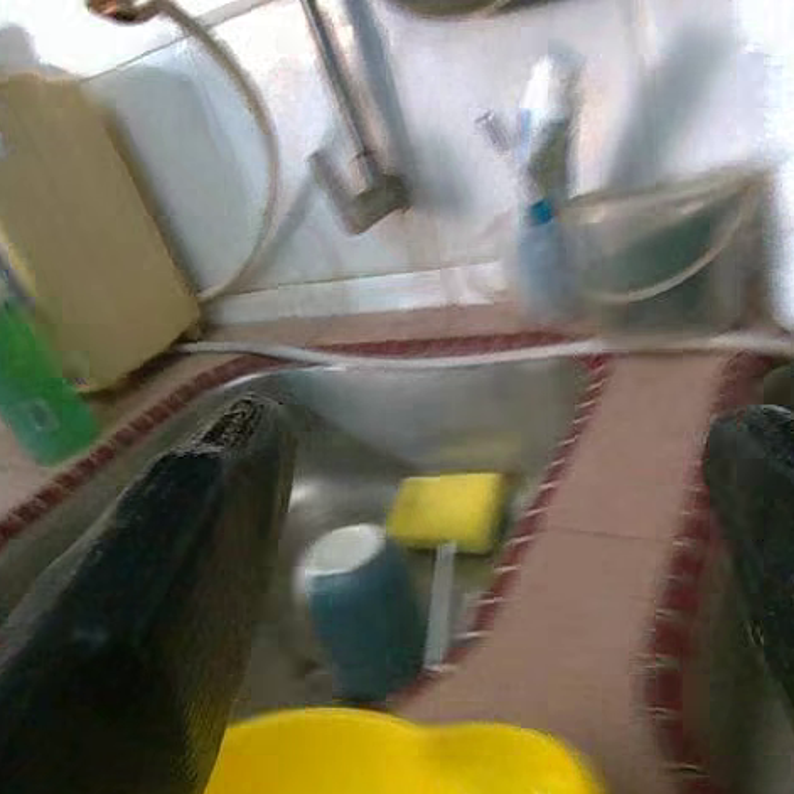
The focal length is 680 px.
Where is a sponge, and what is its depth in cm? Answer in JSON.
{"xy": [437, 509], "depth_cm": 57.1}
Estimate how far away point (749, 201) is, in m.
0.383
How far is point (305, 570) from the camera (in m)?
0.462
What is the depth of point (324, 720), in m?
0.184
